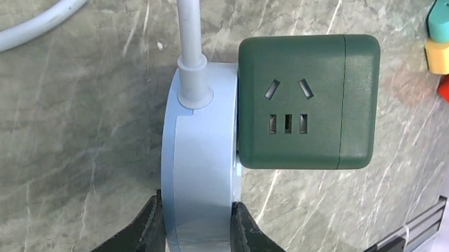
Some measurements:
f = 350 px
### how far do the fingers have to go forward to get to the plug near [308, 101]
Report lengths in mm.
I'd say 29 millimetres.

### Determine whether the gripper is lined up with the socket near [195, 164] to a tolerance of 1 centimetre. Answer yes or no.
No

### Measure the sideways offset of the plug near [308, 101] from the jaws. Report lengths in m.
It comes to 0.043 metres to the right.

